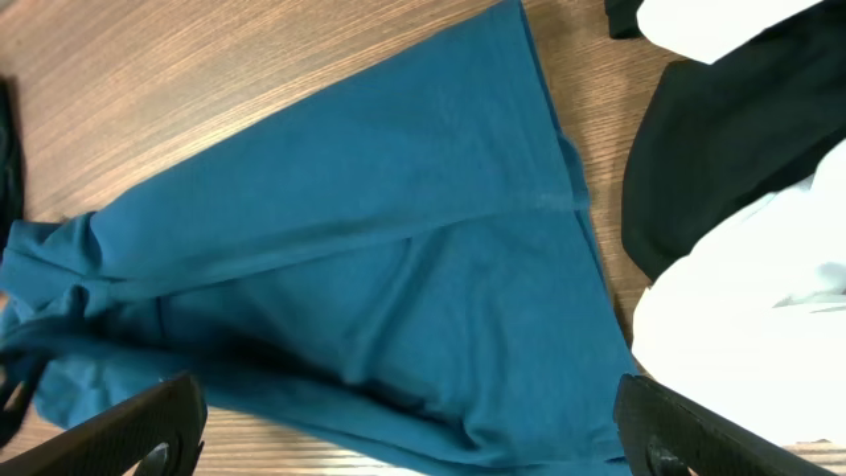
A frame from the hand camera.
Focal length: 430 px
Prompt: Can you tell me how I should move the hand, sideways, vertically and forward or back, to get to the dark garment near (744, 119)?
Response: About 167 mm to the right, 35 mm up and 153 mm forward.

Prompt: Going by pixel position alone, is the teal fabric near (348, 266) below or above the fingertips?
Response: The teal fabric near (348, 266) appears above the fingertips in the image.

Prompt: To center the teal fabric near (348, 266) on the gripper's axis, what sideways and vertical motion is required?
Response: The in-plane displacement from the gripper axis to the teal fabric near (348, 266) amounts to 61 mm to the left and 101 mm down.

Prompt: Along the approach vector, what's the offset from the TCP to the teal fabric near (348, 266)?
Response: About 245 mm, forward only.

